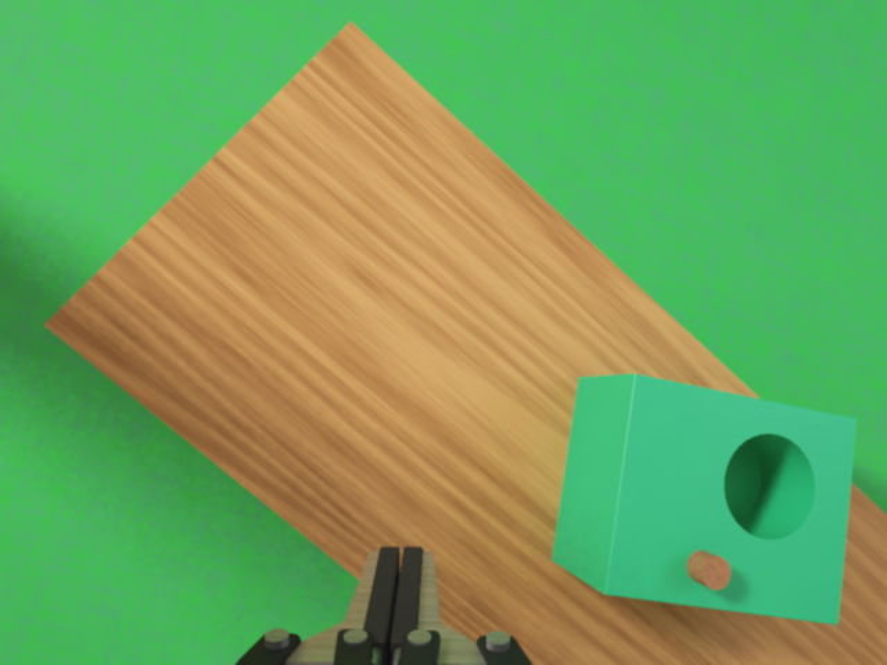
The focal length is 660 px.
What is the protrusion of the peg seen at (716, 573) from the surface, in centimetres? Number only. 1.1
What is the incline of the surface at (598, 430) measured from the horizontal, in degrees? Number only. 90
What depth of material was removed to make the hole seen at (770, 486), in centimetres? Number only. 3.6
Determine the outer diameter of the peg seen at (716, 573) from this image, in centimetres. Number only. 1.3
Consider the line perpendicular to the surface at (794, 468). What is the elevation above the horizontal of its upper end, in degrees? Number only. 0
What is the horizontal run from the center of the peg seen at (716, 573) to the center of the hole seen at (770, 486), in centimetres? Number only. 4.8
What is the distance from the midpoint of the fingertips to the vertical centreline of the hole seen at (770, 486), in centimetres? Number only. 17.8
